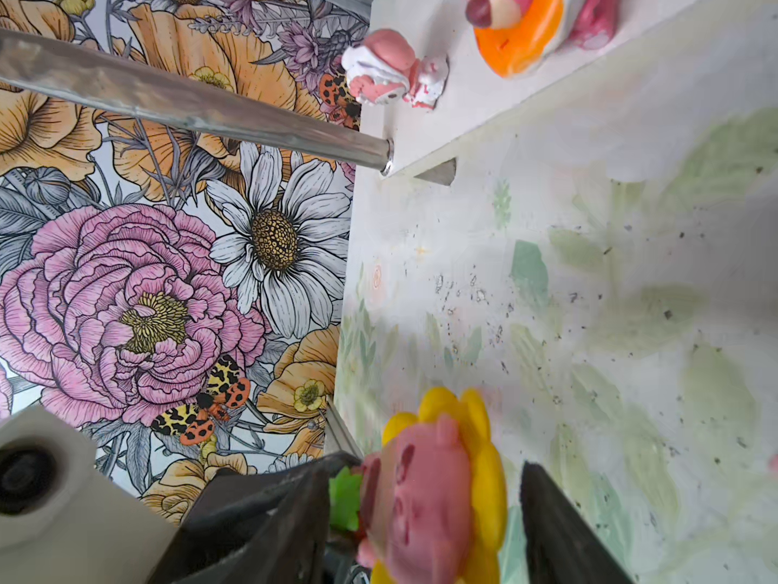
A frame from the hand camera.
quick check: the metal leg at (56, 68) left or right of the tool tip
Left, that's it.
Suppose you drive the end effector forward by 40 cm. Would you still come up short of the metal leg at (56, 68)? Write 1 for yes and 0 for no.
0
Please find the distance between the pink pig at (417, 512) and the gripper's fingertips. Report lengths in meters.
0.009 m, roughly.
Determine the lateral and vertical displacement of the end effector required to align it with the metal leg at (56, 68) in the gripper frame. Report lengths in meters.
It's 0.215 m left and 0.095 m up in the gripper's frame.
